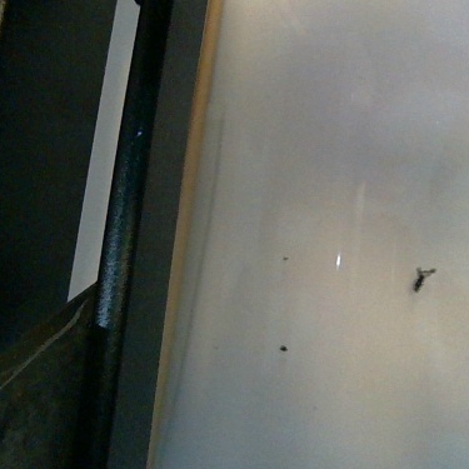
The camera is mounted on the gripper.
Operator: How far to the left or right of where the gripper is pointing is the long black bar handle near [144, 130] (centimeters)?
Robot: left: 3.4 centimeters
